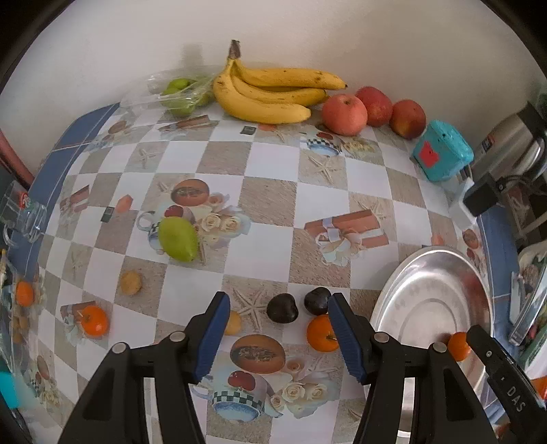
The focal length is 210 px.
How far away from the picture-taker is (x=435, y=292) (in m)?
0.21

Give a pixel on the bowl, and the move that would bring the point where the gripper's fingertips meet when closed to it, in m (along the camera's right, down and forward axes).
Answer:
[427, 273], offset (0.189, 0.007, 0.081)

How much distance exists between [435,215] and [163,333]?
38.8 cm

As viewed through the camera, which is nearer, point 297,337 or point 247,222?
point 297,337

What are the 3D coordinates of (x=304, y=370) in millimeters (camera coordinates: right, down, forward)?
(26, 127, 176)

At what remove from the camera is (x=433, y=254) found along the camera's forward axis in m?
0.20

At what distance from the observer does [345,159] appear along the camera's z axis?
10.70 inches

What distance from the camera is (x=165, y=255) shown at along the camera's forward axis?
0.21 metres

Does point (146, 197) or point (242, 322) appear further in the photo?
point (146, 197)

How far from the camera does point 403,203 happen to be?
252 millimetres

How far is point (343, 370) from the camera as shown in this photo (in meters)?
0.18

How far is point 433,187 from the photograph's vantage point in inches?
10.75

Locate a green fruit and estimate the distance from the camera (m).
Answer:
[178, 238], 0.186 m

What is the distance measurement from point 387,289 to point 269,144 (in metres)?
0.23

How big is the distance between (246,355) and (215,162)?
235 millimetres

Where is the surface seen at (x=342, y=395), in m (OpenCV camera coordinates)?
(0.067, 0.159, 0.165)

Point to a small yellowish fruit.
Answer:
[232,323]

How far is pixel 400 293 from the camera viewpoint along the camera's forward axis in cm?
20.4

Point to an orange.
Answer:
(321,334)

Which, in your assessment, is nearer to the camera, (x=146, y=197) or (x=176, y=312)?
(x=176, y=312)

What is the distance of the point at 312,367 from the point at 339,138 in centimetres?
31.3

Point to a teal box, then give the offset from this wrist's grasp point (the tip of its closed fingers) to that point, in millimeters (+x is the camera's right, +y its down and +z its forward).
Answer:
[441, 155], offset (254, -166, 99)
